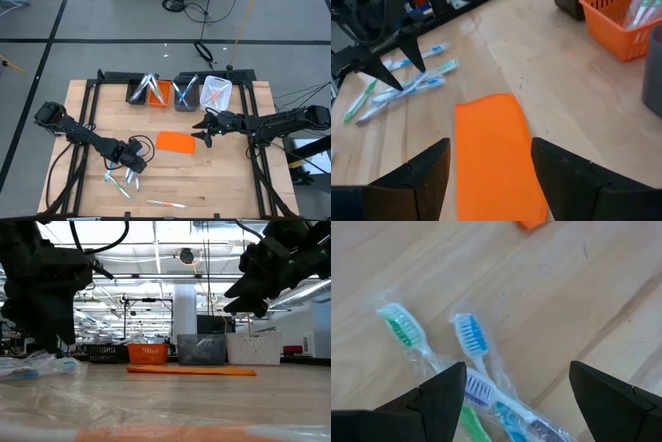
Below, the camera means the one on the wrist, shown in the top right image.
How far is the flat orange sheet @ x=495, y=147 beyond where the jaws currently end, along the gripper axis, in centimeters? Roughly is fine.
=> 12 cm
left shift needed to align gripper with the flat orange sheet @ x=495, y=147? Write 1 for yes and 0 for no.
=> 0
